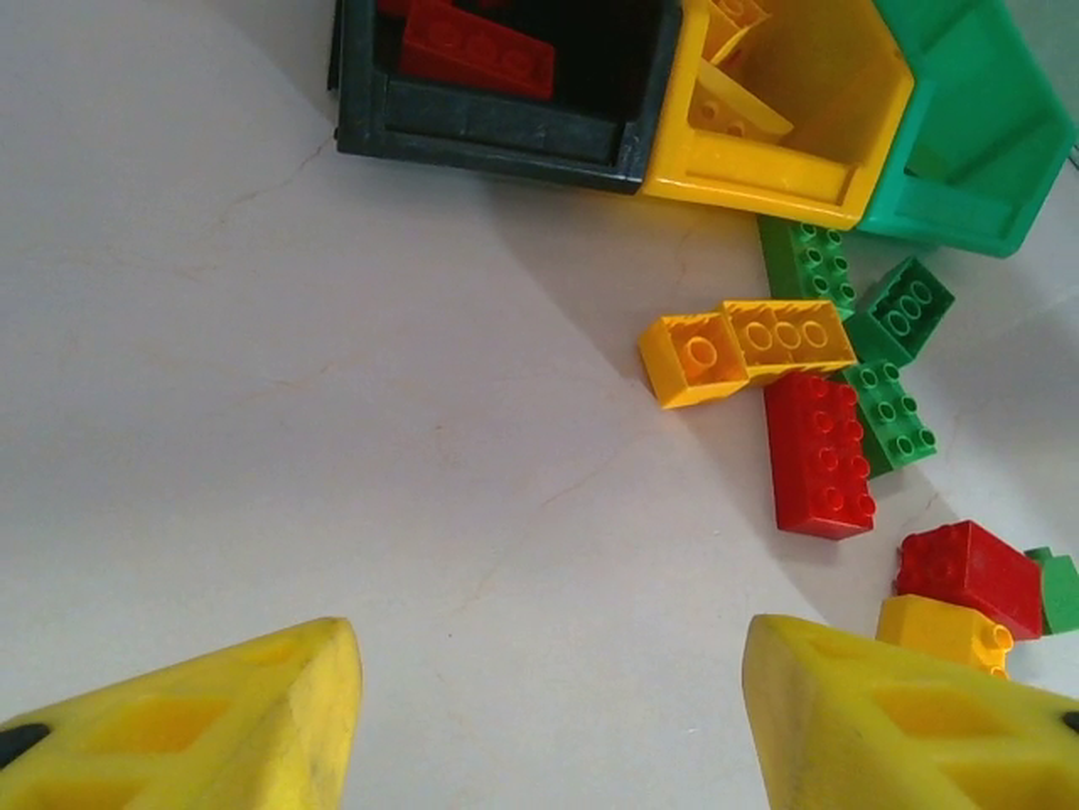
Question: If you index the photo as a matrix with rows counted from the top, does the yellow-orange lego at (946, 631) sit in a later row than the red two-by-four brick at (815, 431)?
Answer: yes

Question: A horizontal line sweeps up the photo from the bottom edge. Which of the yellow-orange lego at (946, 631) or the red two-by-four brick at (815, 431) does it touch first?
Answer: the yellow-orange lego

